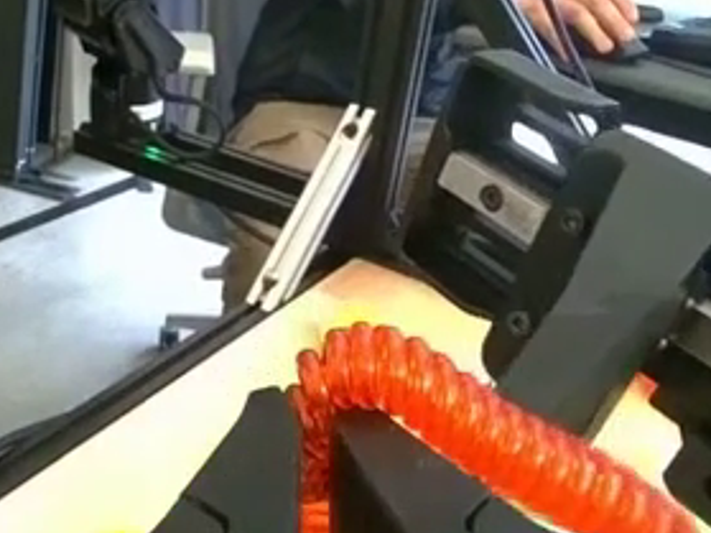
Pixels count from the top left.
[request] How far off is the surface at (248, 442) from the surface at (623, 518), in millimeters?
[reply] 47 millimeters
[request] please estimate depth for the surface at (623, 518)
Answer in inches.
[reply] 4.0 inches
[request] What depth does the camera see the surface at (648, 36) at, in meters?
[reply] 1.035 meters
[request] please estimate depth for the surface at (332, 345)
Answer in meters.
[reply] 0.103 meters
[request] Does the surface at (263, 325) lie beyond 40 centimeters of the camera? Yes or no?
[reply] Yes
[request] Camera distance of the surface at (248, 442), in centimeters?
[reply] 8.7 centimeters
